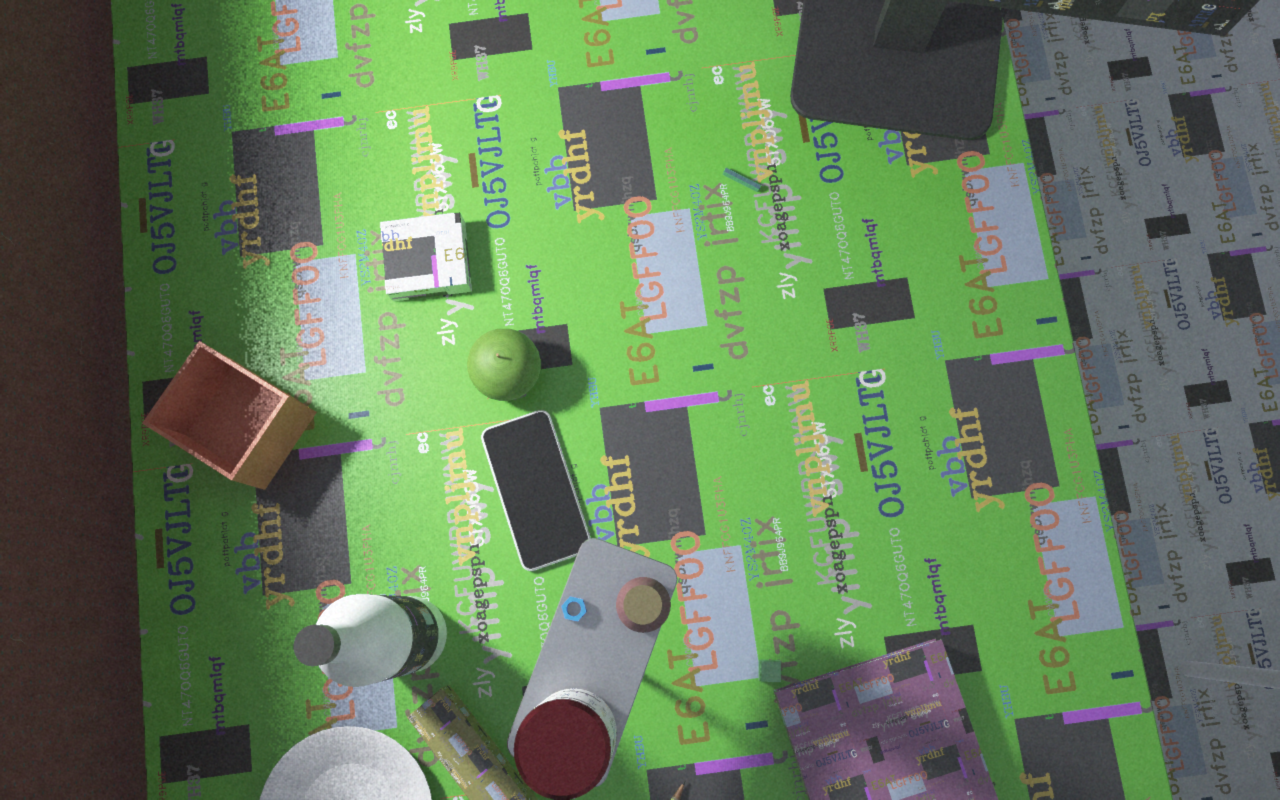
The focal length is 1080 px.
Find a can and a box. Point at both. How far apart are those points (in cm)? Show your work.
Can: pixel (565, 744), depth ~ 81.3 cm
Box: pixel (425, 256), depth ~ 112.9 cm
Gap in the image plane ~ 44.4 cm
Depth gap = 112.9 - 81.3 = 31.6 cm
Distance = sqrt(gap in the image plane**2 + depth gap**2) = sqrt(44.4**2 + 31.6**2) = 54.5 cm
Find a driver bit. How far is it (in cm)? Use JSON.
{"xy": [742, 179], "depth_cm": 116.1}
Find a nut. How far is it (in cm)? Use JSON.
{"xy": [566, 606], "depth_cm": 93.0}
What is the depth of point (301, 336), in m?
1.15
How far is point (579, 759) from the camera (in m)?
0.81
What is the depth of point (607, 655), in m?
0.93
